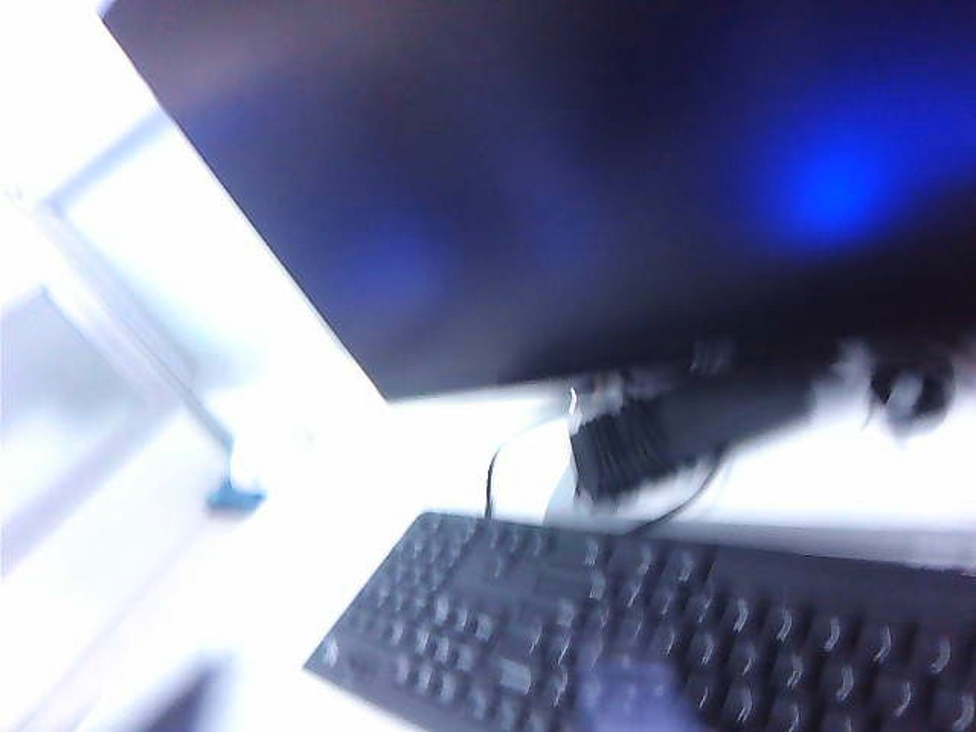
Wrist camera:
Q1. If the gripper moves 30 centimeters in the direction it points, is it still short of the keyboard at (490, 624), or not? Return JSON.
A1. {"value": false}

